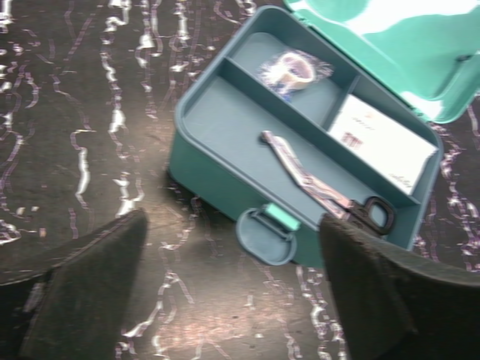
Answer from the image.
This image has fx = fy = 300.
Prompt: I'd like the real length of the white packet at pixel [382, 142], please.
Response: Roughly 0.091 metres

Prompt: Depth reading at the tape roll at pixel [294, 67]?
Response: Roughly 0.254 metres

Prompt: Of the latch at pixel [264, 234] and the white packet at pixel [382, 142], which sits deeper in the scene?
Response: The white packet

